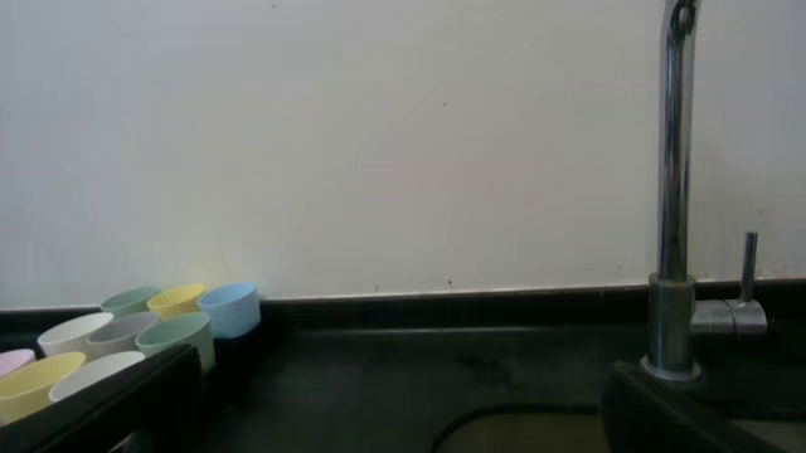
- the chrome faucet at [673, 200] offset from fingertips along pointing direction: 10.2 inches
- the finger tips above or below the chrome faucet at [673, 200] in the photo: Below
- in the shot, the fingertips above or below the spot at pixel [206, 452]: Above
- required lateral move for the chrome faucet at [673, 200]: Right
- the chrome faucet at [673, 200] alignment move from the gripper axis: Right by 9.0 inches / down by 2.7 inches
